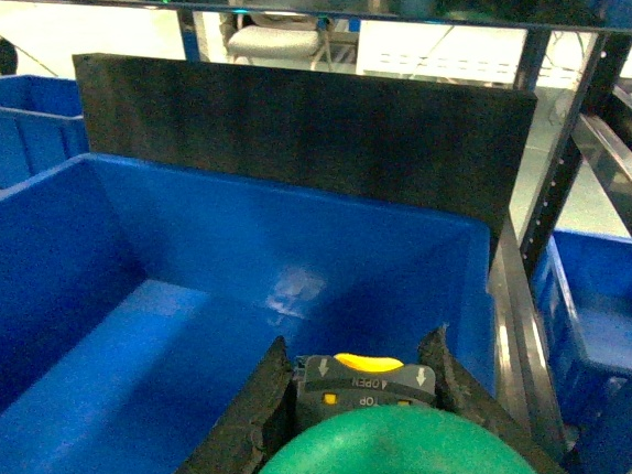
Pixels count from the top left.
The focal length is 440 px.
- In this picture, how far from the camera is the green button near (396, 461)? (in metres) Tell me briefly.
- Around 0.060 m.
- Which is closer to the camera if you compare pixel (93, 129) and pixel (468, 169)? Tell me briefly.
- Pixel (468, 169), it seems.
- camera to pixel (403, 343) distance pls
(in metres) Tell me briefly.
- Maybe 0.480 m.
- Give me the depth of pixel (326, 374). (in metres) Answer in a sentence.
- That's 0.085 m.
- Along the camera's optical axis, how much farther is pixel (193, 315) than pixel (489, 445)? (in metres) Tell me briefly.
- By about 0.460 m.
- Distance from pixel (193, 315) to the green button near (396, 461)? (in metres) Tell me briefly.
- Close to 0.492 m.
